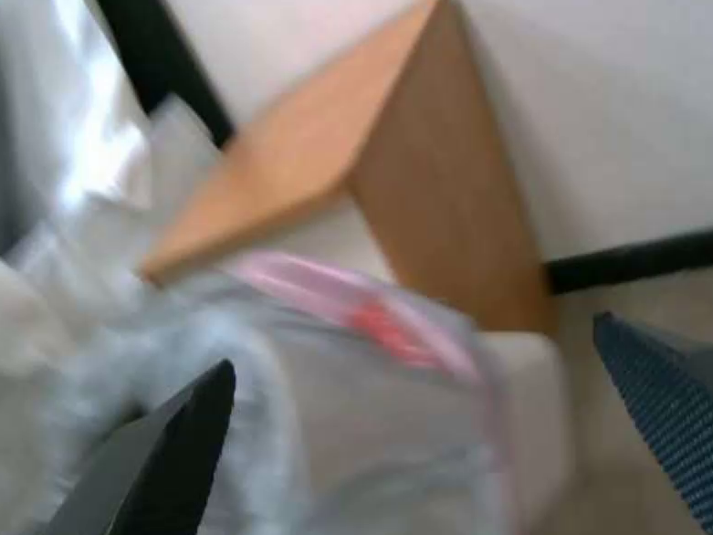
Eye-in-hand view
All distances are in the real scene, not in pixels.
Measured point to point, the spot at (36, 55) and the spot at (433, 156) are 0.619m apart.
The distance between the lens and the spot at (433, 156) is 0.492m.
From the lens, the spot at (582, 394) is about 0.643m away.
The depth of the spot at (187, 223) is 0.591m.
The camera sees the spot at (702, 238) at a depth of 0.613m.
From the camera's viewpoint, the farther of the spot at (330, 219) and the spot at (20, 185) is the spot at (20, 185).
Looking through the camera, the spot at (36, 55) is about 0.699m away.
